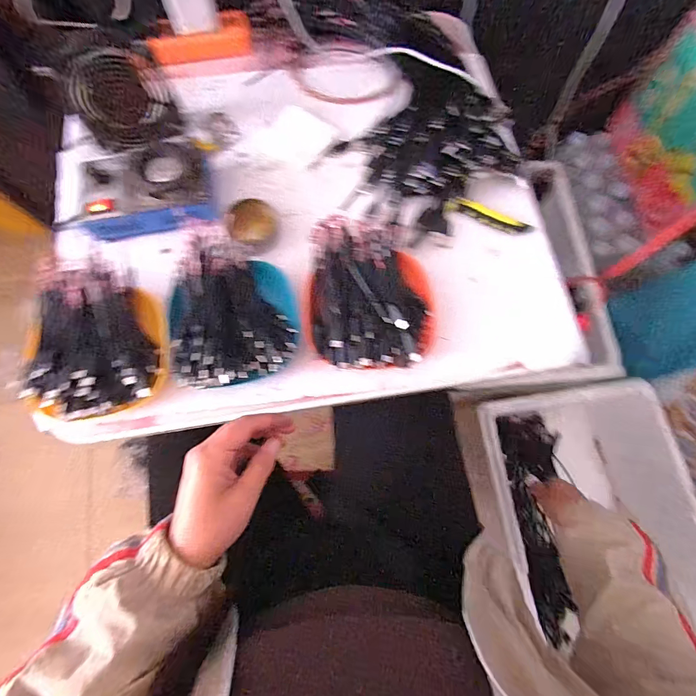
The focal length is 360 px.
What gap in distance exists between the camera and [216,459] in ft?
0.96

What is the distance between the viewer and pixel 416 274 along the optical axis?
403 mm

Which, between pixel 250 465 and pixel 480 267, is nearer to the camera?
pixel 250 465

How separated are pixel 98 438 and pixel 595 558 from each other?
21.11 inches

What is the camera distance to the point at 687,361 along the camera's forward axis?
2.033ft

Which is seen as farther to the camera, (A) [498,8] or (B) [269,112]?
(A) [498,8]

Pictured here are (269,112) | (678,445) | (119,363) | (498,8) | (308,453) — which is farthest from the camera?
(308,453)

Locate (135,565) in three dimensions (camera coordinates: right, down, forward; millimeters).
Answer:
(-157, 160, 268)

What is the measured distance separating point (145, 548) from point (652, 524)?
0.88 metres

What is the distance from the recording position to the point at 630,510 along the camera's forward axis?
747mm

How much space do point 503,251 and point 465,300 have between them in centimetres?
7.8

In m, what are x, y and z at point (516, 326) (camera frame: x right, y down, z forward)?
(0.195, -0.025, 0.419)

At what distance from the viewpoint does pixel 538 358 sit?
405 mm

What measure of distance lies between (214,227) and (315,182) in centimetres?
14.8

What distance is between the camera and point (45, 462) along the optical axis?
52.62 inches

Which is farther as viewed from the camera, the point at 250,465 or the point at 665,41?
the point at 665,41

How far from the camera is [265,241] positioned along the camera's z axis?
1.373ft

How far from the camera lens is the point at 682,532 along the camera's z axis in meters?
0.65

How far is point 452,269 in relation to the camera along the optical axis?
0.44 metres

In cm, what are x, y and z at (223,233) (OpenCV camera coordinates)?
(-14.0, -12.8, 40.6)

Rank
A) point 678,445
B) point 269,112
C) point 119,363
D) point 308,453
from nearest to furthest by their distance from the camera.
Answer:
point 119,363 → point 269,112 → point 678,445 → point 308,453

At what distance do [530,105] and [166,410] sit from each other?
811 millimetres

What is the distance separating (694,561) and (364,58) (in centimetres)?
97.8
